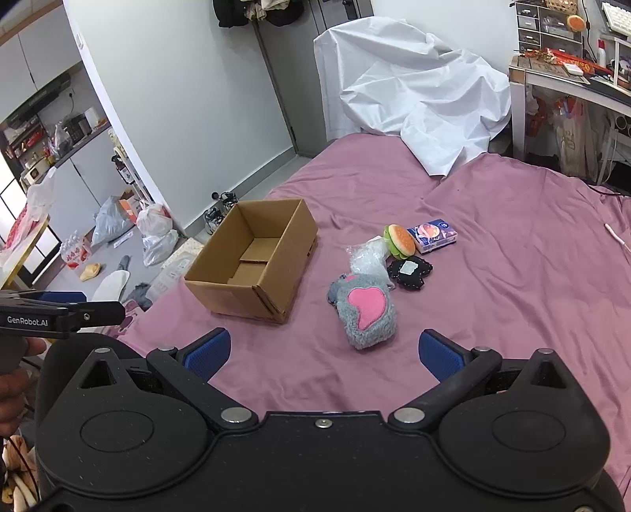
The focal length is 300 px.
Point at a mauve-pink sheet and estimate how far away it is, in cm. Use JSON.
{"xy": [533, 272], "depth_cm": 37.1}
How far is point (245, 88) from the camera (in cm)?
145.2
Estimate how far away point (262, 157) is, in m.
1.74
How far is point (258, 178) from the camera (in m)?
1.76
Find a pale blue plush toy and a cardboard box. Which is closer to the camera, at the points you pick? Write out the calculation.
Pale blue plush toy: pixel (362, 301), depth ≈ 34.4 cm
Cardboard box: pixel (248, 271), depth ≈ 54.9 cm
Compare the depths: 34.4 < 54.9
Closer: pale blue plush toy
